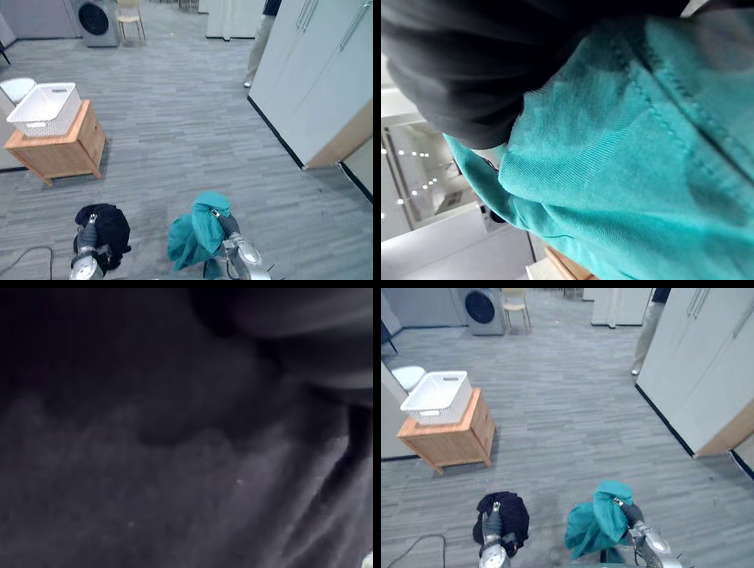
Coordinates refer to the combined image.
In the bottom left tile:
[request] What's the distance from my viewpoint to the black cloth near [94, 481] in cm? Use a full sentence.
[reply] The camera is separated from the black cloth near [94, 481] by 6.0 centimeters.
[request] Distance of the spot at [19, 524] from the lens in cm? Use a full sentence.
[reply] The z-distance from the camera to the spot at [19, 524] is 5.6 centimeters.
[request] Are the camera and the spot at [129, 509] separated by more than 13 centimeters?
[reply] No
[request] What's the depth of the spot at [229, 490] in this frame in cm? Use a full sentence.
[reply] The spot at [229, 490] sits 6.6 centimeters from the camera.
